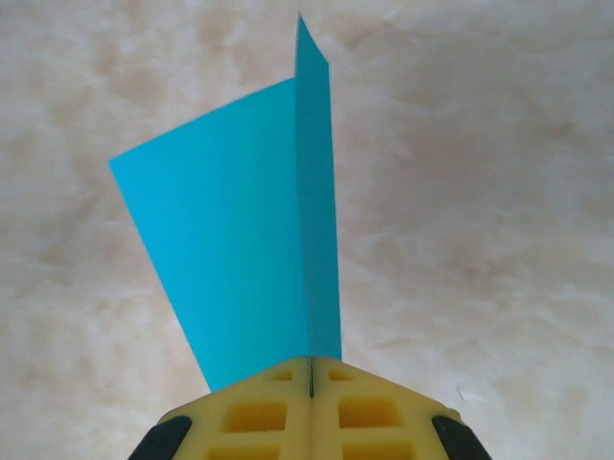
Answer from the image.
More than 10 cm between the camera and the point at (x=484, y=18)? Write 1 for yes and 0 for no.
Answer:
1
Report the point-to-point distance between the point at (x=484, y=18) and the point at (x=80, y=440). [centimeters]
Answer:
44.2 cm
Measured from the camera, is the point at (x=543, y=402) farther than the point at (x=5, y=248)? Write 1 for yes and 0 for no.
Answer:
0
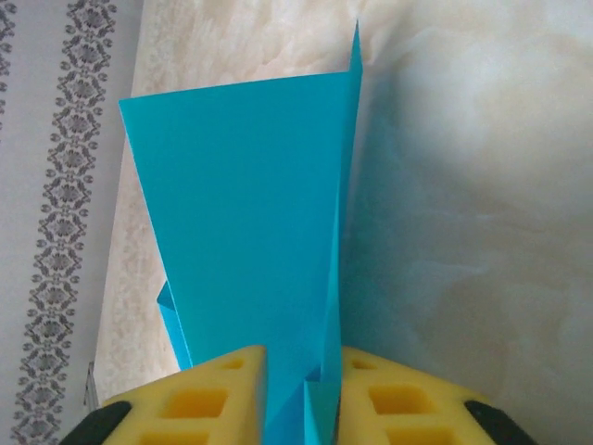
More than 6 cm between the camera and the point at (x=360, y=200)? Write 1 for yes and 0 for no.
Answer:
1
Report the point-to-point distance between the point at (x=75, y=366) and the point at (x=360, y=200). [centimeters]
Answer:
72.6 cm
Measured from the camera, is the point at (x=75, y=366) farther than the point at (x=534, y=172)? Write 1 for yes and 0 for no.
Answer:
1
